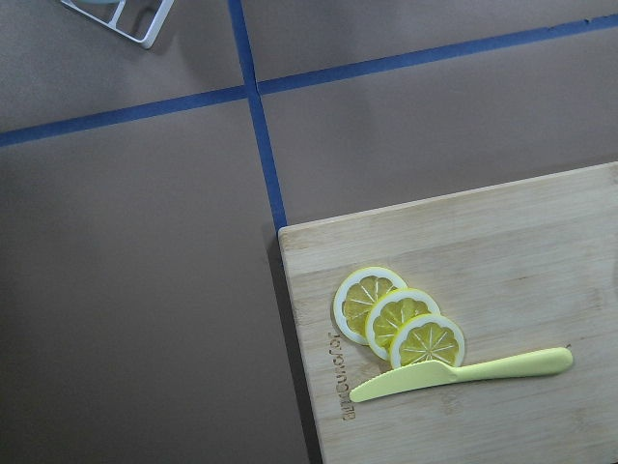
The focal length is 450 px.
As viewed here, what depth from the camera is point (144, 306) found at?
1.128ft

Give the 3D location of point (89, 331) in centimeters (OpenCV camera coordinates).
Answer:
(-16.8, 7.4, 34.2)

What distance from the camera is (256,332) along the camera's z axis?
350 millimetres

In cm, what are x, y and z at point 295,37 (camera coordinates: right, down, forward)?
(-1.0, -14.8, 33.8)

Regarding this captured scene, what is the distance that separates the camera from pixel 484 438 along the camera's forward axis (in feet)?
1.164

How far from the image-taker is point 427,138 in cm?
34.9

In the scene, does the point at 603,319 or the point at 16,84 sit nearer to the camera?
the point at 16,84

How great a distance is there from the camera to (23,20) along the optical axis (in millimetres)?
325

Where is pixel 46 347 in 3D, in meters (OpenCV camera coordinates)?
(-0.200, 0.086, 0.341)

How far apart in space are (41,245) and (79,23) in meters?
0.166

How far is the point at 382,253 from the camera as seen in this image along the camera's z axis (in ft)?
1.110

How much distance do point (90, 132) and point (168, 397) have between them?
21.0 cm

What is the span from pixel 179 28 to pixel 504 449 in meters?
0.410

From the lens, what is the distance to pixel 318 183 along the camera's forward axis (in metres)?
0.346

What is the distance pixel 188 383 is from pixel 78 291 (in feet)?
0.358

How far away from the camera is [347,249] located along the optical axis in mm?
336

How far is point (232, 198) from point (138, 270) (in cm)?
9.0

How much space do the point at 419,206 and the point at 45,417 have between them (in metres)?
0.328

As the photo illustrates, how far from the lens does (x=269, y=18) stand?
336mm
